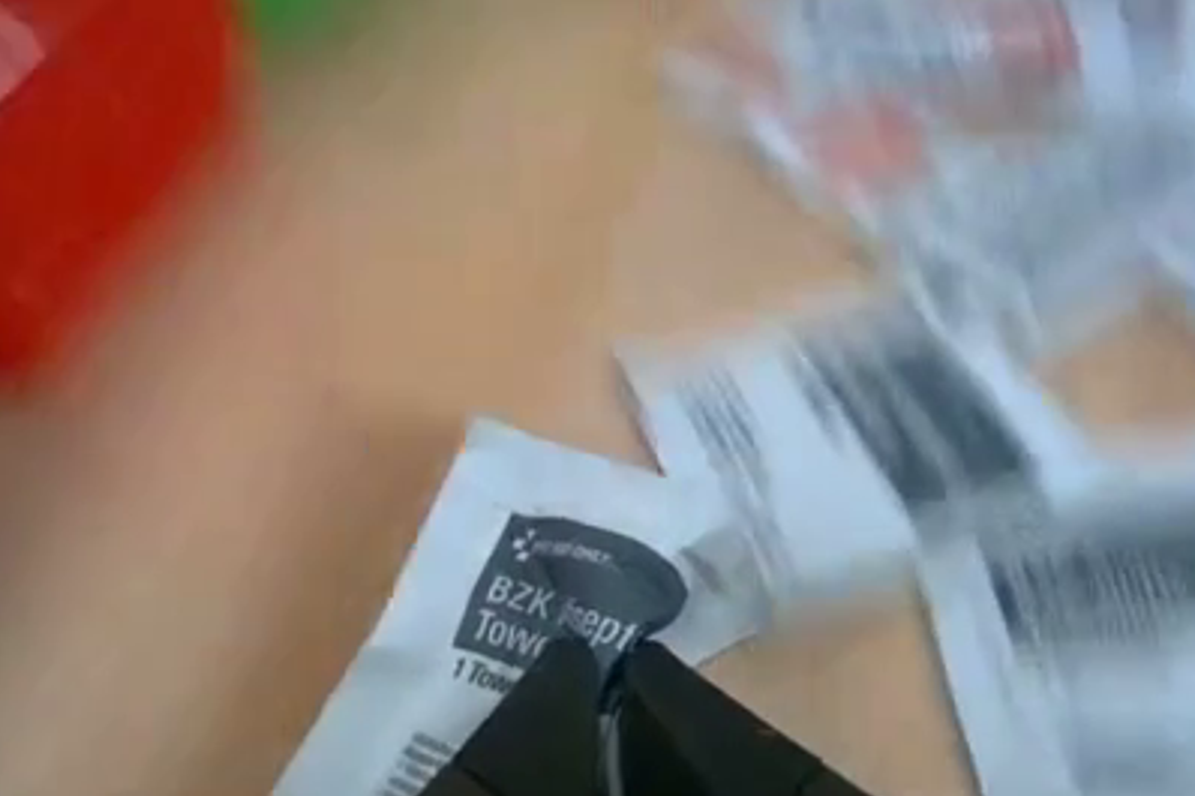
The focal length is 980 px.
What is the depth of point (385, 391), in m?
0.168
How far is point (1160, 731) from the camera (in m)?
0.115
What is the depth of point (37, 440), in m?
0.172
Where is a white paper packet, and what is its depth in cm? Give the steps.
Pixel: (869, 428)
Edge pixels: (707, 479), (1045, 398)
Size in the image = √((1045 − 707)² + (479 − 398)²) = 348 px
Physical size ≈ 5.3 cm
Depth = focal length × physical size ÷ size in the image = 980 × 5.3 ÷ 348 = 14.9 cm
